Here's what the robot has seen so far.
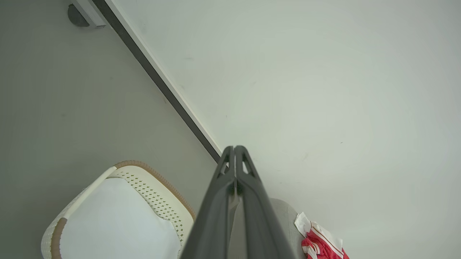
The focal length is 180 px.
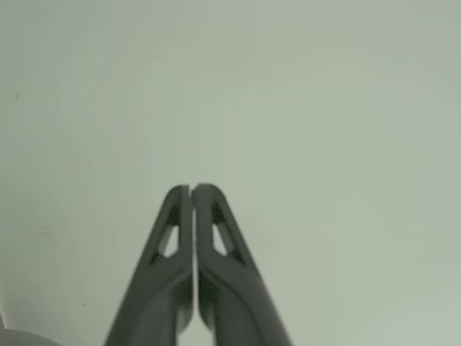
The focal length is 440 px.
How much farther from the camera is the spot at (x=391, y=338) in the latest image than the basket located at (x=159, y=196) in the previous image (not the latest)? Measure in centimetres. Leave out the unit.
56.5

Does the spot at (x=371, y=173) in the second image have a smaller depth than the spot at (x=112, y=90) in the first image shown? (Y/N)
N

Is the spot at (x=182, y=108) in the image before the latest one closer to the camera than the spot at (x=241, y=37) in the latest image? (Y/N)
N

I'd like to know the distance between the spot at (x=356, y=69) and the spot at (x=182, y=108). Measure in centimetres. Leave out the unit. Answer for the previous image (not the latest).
69.3

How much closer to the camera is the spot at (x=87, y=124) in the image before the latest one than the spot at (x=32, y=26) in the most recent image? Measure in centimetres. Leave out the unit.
17.4

